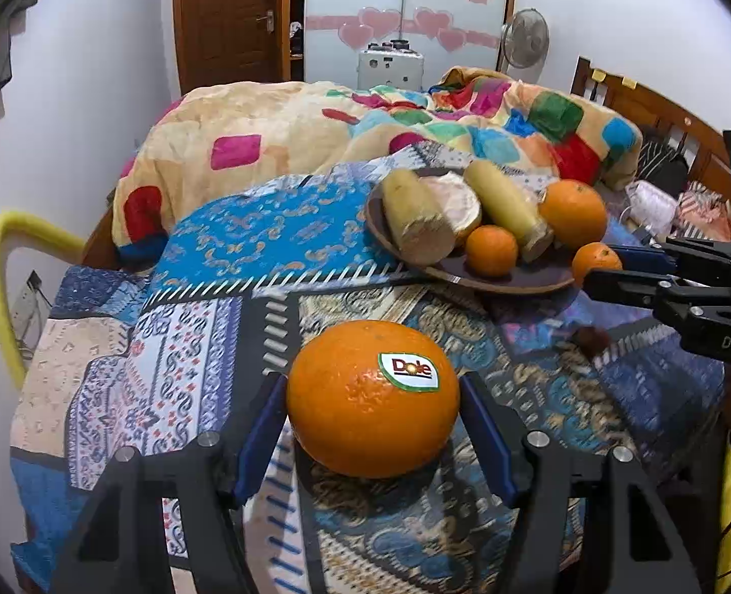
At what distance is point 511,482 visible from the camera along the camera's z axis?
60 mm

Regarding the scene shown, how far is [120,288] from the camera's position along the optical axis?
0.370 meters

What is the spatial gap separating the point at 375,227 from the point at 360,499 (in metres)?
0.176

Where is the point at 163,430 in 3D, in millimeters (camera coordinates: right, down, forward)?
(-109, 71, 130)

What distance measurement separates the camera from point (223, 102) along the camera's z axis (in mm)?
529

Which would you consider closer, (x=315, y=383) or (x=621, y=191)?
(x=315, y=383)

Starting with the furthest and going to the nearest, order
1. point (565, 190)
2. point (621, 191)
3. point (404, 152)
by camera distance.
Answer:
point (621, 191) → point (404, 152) → point (565, 190)

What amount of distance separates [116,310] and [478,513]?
1.527 ft

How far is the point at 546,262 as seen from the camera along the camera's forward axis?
0.216m

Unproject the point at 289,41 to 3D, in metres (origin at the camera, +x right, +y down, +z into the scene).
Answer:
(-0.474, -1.538, 1.362)

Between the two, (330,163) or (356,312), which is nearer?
(356,312)

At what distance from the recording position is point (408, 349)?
0.335 feet

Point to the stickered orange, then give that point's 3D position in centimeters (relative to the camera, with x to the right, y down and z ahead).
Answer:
(373,398), at (0.2, 3.0, 8.8)

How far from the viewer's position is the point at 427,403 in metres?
0.091

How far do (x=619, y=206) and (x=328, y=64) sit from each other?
1784 mm

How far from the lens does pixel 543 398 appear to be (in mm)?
146

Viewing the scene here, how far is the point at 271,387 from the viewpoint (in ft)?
0.326

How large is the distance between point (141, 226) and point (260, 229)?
1.298 feet
